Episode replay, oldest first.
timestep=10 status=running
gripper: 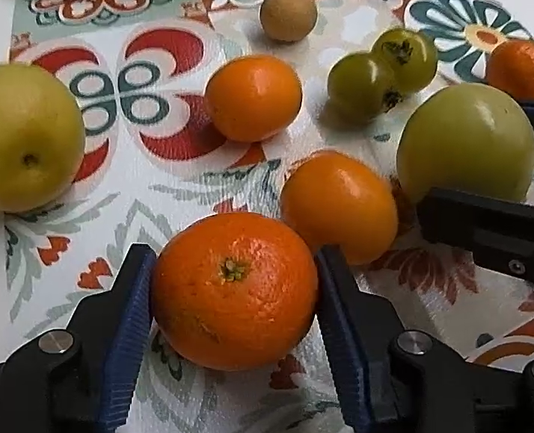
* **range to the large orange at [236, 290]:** 10 cm
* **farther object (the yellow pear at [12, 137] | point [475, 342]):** Point [475, 342]
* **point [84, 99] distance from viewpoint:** 17 cm
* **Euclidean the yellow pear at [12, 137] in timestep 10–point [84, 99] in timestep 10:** 6 cm
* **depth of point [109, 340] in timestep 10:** 8 cm
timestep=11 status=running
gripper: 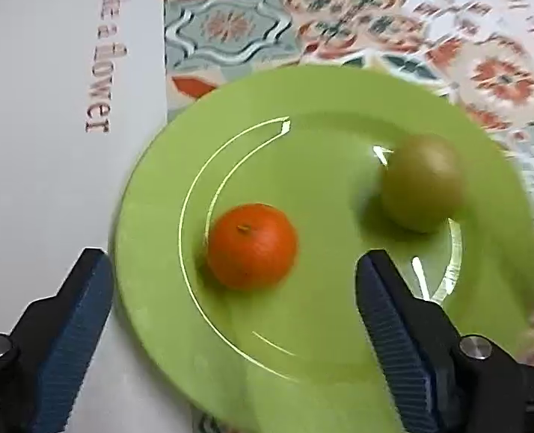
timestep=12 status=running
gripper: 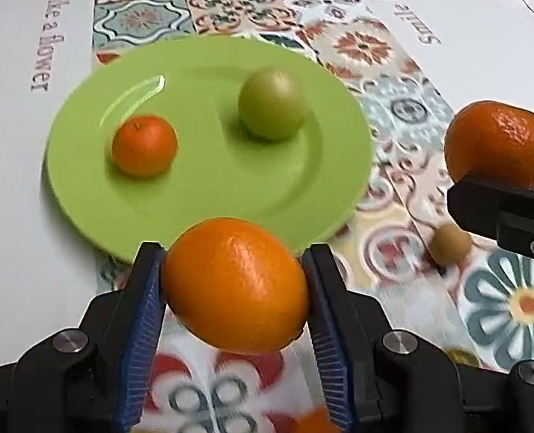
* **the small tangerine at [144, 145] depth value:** 27 cm
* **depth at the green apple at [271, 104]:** 29 cm
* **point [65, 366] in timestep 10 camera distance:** 8 cm
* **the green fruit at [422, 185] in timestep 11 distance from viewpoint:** 21 cm
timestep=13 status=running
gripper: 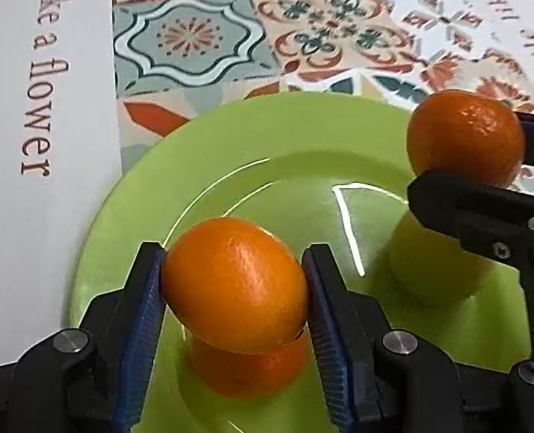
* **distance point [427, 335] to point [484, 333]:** 3 cm
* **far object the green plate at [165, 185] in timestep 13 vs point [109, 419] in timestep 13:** The green plate at [165, 185] in timestep 13
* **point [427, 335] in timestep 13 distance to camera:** 19 cm
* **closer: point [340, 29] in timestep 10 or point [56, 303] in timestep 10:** Point [56, 303] in timestep 10
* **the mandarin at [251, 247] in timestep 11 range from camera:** 20 cm
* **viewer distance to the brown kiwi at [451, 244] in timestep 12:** 26 cm
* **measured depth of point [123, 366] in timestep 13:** 7 cm
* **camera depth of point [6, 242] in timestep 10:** 14 cm
